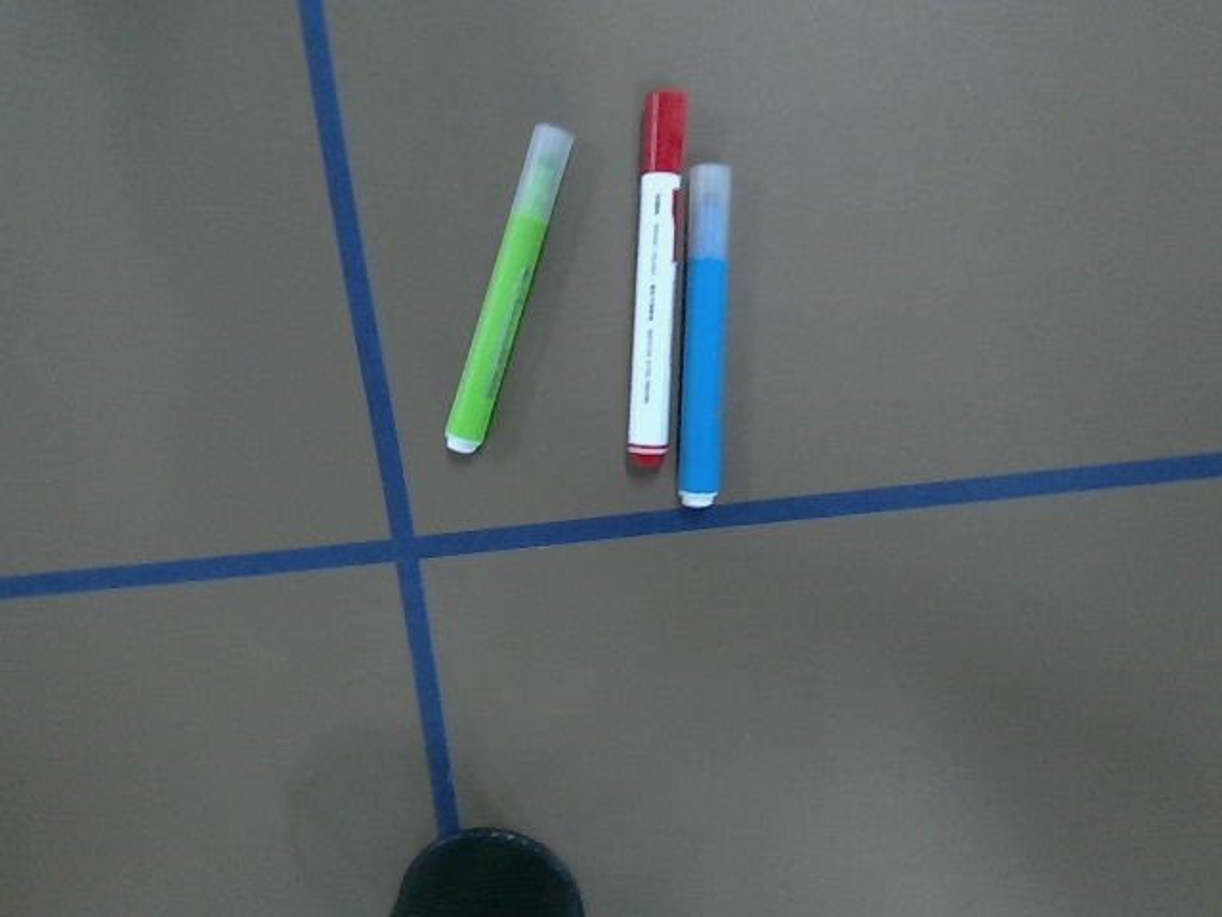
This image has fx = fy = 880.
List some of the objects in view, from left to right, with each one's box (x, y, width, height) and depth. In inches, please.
green marker: [445, 124, 128, 331], 13.7 in
red and white marker: [628, 90, 59, 378], 13.4 in
blue marker: [678, 164, 53, 344], 13.6 in

